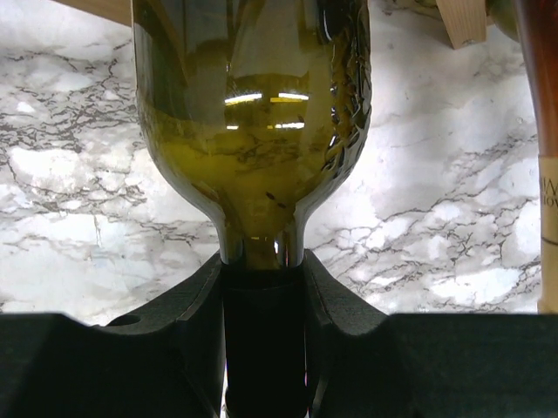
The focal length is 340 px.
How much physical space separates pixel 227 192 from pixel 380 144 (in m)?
0.156

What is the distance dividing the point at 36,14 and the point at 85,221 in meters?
0.109

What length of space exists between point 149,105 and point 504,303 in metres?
0.277

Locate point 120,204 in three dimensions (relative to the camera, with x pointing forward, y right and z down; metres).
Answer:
(0.188, -0.089, -0.005)

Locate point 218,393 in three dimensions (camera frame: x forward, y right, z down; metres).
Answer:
(0.118, -0.022, 0.063)

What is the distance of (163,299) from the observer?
0.090m

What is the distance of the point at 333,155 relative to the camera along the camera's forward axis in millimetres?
96

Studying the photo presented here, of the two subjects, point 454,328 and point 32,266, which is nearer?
point 454,328

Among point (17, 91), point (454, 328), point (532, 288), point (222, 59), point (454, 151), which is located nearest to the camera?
point (454, 328)

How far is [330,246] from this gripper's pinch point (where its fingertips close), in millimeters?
79

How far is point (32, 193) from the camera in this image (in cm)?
17.7

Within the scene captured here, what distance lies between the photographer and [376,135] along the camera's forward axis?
8.72 inches

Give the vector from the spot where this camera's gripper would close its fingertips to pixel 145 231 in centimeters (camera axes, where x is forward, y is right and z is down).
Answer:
(4.2, -7.0, -0.9)

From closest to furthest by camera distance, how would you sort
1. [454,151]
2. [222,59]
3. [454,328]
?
[454,328], [222,59], [454,151]

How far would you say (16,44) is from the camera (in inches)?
6.78

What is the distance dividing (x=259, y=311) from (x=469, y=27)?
0.659 ft

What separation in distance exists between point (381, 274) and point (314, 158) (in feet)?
0.514

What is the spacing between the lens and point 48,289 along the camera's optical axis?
0.181 metres

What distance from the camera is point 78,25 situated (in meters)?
0.178

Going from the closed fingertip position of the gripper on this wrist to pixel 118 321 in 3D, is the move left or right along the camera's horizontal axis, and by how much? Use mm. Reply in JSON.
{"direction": "left", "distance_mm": 28}

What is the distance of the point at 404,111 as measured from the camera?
0.740 ft

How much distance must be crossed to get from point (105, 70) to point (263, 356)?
6.70 inches

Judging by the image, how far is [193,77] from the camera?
8.3 centimetres

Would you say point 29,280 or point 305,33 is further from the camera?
point 29,280

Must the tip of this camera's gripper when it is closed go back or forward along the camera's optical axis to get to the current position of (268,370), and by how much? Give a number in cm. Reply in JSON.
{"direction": "back", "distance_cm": 4.9}

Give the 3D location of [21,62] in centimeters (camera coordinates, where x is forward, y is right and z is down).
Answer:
(17.3, -13.4, -7.7)

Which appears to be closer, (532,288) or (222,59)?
(222,59)
